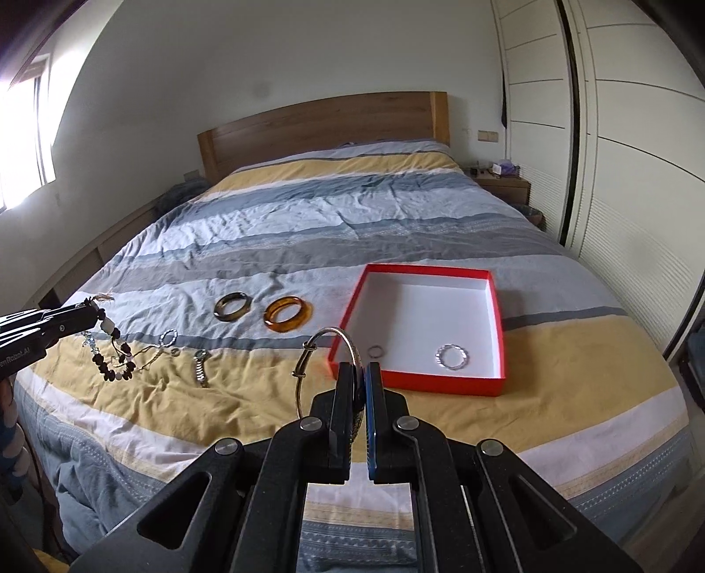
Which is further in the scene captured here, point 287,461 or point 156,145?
point 156,145

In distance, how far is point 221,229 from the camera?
0.874m

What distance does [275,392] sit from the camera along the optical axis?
0.316 m

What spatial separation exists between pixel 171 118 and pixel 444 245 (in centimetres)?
237.2

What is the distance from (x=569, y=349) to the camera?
290 millimetres

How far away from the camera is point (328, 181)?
4.002ft

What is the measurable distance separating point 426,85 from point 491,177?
0.806 m

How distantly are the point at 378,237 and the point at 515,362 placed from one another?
0.431 m

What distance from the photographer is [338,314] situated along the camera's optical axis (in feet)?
1.376

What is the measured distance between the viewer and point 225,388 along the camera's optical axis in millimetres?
326

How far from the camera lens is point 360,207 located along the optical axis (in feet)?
2.777

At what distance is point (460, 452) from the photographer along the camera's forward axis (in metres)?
0.068

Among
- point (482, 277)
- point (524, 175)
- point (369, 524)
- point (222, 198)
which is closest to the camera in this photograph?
point (369, 524)

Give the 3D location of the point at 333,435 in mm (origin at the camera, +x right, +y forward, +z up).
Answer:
(-8, 75, -41)

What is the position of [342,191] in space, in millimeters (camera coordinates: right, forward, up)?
(-66, 1040, 440)

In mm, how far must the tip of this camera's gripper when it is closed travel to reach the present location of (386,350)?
231

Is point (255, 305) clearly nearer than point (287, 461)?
No

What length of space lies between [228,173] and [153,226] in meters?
0.928

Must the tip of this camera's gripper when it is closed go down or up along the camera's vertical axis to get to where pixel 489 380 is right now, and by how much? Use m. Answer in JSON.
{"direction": "down", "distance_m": 0.048}

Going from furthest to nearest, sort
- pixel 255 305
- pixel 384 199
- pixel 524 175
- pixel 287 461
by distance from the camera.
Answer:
1. pixel 524 175
2. pixel 384 199
3. pixel 255 305
4. pixel 287 461

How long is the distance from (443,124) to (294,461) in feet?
6.623

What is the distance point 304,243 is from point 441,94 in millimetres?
1616

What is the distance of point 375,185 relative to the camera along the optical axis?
1.067 metres

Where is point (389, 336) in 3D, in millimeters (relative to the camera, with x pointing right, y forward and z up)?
(43, 373, -50)

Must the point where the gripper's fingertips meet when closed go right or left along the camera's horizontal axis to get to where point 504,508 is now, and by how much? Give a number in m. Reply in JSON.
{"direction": "right", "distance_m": 0.032}

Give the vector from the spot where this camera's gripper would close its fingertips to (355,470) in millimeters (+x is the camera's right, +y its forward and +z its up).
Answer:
(-4, 96, -127)

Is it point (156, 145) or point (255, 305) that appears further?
point (156, 145)
